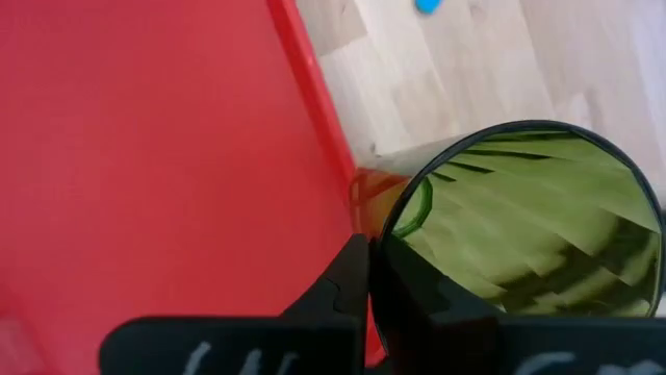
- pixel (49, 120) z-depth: 27.0 cm
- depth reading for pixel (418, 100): 30.1 cm
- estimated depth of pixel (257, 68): 28.2 cm
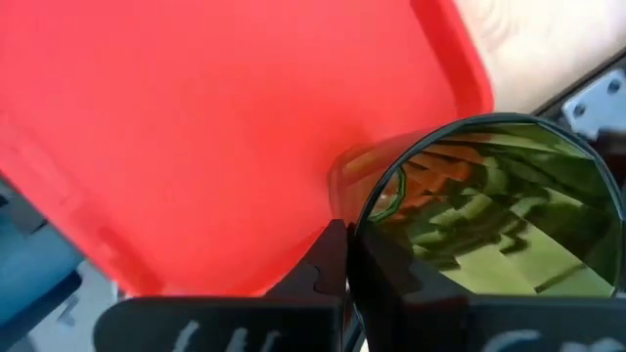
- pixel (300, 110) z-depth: 25.9 cm
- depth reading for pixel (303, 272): 6.8 cm
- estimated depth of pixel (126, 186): 26.8 cm
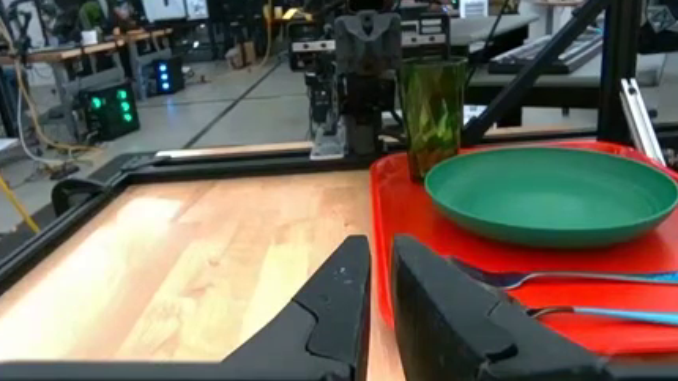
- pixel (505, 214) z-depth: 56.6 cm
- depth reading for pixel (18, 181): 367.1 cm
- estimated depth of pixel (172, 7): 538.1 cm
